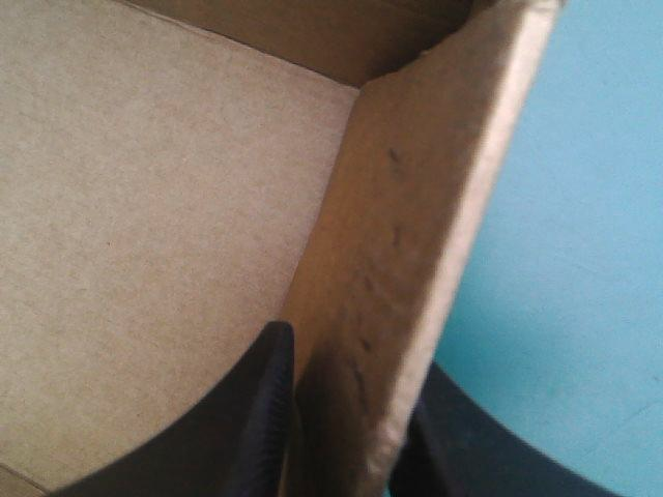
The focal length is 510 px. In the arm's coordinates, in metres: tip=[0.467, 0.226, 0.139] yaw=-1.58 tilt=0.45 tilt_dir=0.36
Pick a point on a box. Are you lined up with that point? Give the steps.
Box: at (224, 166)
Where the gripper would land: (336, 358)
Offset right in the image ≈ -0.047 m
Offset up in the image ≈ 0.055 m
Image right, in the arm's axes = (cos(yaw), sin(yaw)) = (cos(-1.58), sin(-1.58)) = (-0.009, -1.000)
Image up, in the arm's axes = (-sin(yaw), cos(yaw)) = (1.000, -0.009)
Move = offset right * image right + offset up * image up = -0.047 * (-0.009, -1.000) + 0.055 * (1.000, -0.009) = (0.055, 0.047) m
Target = tip + move = (0.467, 0.226) + (0.055, 0.047) = (0.522, 0.273) m
Length of the move = sqrt(0.055^2 + 0.047^2) = 0.072 m
Lined up (within 0.02 m)? 0.072 >= 0.02, so no
